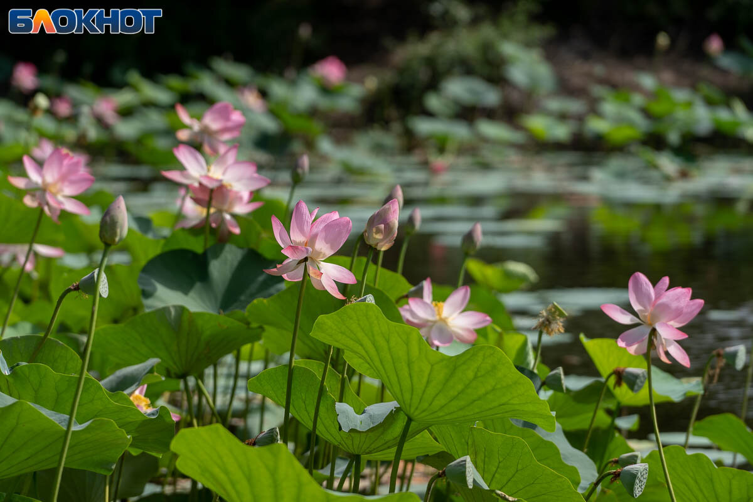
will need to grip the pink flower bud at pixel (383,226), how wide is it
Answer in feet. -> It's about 0.2 ft across.
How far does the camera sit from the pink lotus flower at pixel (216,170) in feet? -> I'd say 11.1 ft.
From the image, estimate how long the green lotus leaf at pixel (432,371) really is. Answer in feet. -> 1.5 ft end to end.
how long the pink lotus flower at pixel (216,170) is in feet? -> Roughly 0.8 ft at its longest.
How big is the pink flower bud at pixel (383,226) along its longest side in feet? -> I'd guess 0.3 ft.
